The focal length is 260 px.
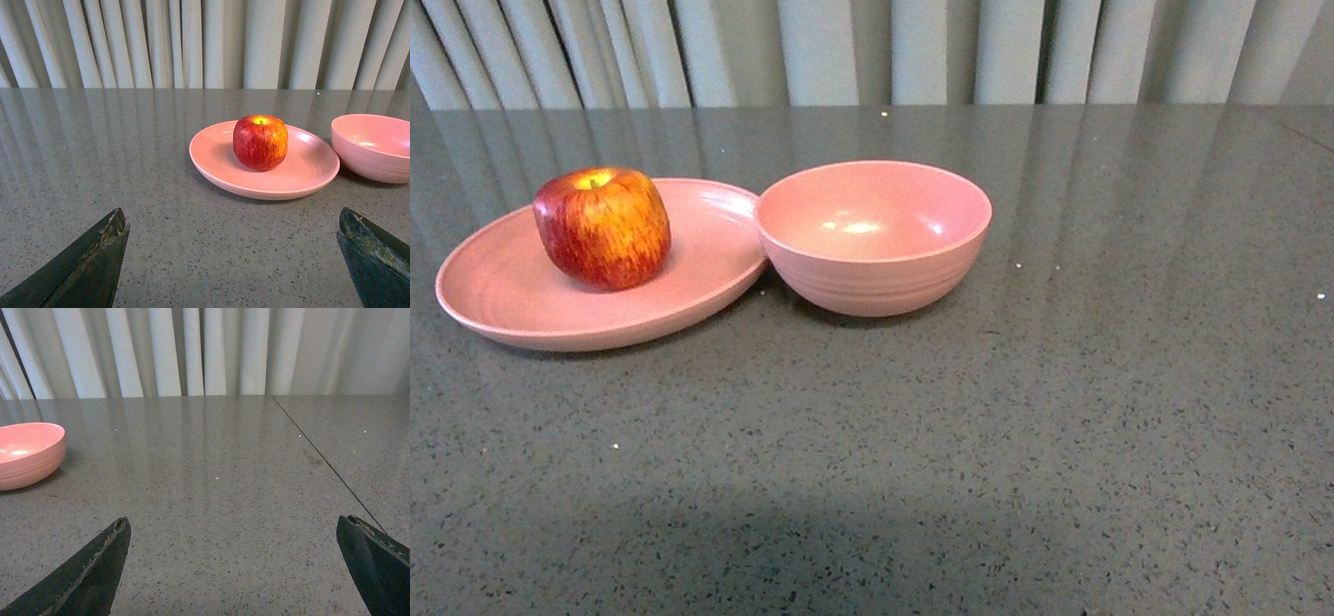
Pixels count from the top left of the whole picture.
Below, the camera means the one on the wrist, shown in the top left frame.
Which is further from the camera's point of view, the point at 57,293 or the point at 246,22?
the point at 246,22

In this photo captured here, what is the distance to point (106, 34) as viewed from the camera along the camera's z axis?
2.106ft

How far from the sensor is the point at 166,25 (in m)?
0.64

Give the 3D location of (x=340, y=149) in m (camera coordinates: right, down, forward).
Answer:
(0.171, -0.010, 0.320)

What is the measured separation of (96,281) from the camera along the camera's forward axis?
7.7 centimetres

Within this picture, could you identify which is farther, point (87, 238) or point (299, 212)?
point (299, 212)

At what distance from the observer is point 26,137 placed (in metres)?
0.43

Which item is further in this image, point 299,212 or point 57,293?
point 299,212

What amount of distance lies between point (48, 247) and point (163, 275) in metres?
0.11

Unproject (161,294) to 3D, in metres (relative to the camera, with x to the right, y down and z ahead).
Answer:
(-0.033, 0.103, 0.192)

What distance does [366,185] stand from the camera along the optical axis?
1.035ft

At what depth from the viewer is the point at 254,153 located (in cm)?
30.3

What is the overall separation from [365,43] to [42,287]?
82.6 cm

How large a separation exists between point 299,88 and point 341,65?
11.6 cm

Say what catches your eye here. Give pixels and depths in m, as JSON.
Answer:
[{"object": "bowl", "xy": [375, 143], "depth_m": 0.385}, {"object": "plate", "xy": [217, 161], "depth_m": 0.353}, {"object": "apple", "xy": [259, 142], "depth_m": 0.296}]

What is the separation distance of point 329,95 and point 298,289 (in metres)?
0.60

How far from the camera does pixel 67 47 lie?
2.217ft

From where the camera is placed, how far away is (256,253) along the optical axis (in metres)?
0.23
